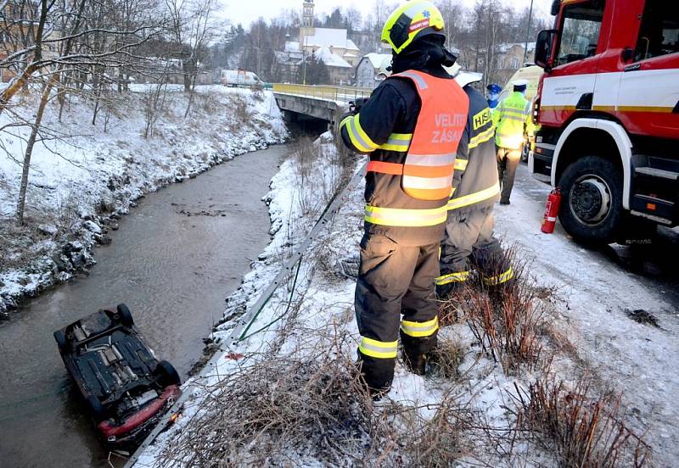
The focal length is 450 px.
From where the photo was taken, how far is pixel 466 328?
3328 mm

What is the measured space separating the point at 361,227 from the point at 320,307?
6.95ft

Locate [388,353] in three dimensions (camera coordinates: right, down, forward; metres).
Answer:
(0.26, 0.64, 2.42)

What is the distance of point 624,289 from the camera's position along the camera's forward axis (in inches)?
165

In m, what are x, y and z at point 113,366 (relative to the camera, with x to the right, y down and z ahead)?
(-2.44, 1.43, 4.84)

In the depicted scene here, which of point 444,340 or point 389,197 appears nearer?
point 389,197

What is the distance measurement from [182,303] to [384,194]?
6.32m

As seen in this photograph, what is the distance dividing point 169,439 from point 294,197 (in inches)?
389

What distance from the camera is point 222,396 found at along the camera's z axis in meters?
2.26

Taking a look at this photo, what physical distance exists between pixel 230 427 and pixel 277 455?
10.0 inches

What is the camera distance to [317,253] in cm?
515

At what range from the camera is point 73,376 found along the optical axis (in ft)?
15.6

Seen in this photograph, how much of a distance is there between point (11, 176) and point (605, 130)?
1221 centimetres

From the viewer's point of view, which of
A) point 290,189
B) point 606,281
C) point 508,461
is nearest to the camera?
point 508,461

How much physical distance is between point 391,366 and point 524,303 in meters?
1.24

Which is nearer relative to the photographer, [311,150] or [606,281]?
[606,281]

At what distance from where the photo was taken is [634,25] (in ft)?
14.7

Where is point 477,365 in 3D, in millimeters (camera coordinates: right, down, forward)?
(894, 855, 2908)

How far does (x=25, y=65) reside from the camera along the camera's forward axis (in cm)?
743

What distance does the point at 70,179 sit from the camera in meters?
11.8

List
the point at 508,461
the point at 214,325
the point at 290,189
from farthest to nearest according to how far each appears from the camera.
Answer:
the point at 290,189 → the point at 214,325 → the point at 508,461

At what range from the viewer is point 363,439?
85.1 inches

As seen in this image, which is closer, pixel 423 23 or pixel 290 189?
pixel 423 23
